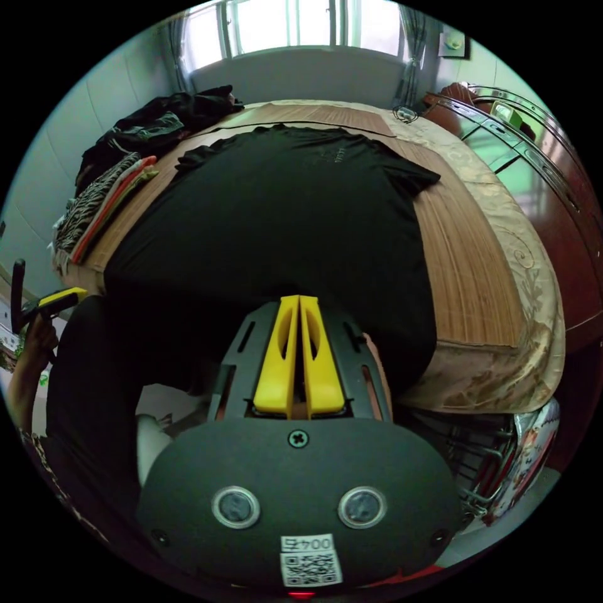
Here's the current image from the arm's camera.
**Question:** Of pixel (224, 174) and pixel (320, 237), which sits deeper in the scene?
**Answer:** I'd go with pixel (224, 174).

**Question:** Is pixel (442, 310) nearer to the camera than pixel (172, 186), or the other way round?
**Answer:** Pixel (442, 310) is closer.

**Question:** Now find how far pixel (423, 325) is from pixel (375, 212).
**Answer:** That's roughly 0.20 m.

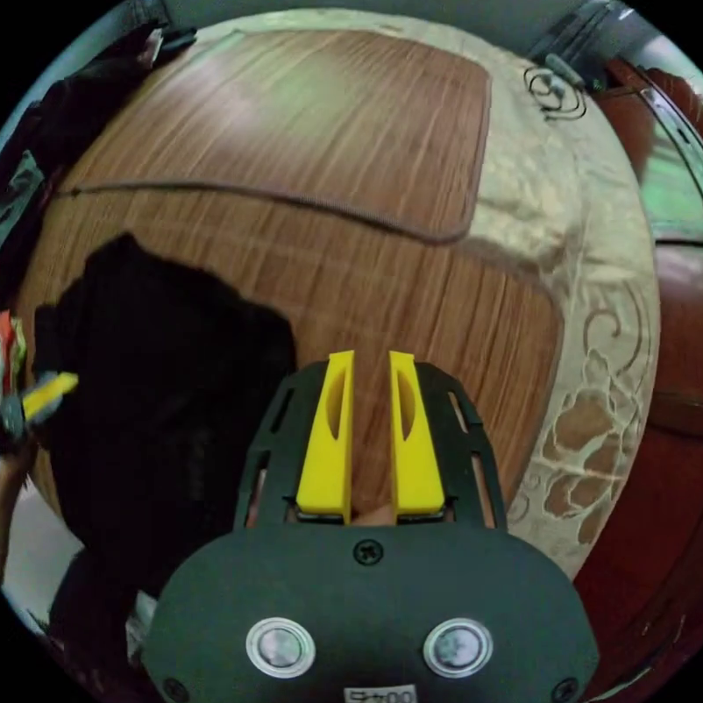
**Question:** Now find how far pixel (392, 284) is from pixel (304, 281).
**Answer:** That's roughly 0.09 m.

